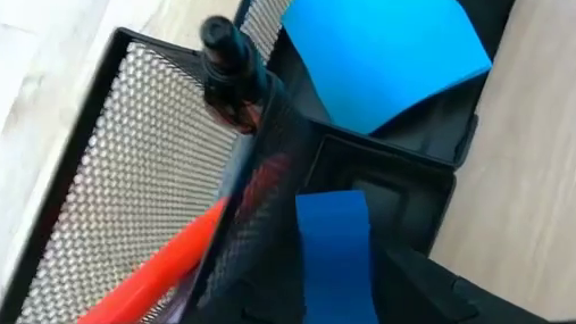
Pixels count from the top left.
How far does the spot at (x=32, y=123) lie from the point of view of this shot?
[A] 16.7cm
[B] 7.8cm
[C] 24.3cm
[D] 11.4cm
[C] 24.3cm
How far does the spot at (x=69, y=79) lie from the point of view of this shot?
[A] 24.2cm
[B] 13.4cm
[A] 24.2cm
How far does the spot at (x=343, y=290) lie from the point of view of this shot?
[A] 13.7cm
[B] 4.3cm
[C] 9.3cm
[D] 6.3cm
[C] 9.3cm
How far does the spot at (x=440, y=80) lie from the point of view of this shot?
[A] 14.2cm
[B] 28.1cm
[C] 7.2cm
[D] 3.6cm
[A] 14.2cm
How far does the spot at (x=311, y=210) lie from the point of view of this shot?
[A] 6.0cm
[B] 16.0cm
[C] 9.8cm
[C] 9.8cm
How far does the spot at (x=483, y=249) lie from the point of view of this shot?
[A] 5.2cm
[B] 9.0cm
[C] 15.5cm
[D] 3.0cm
[C] 15.5cm
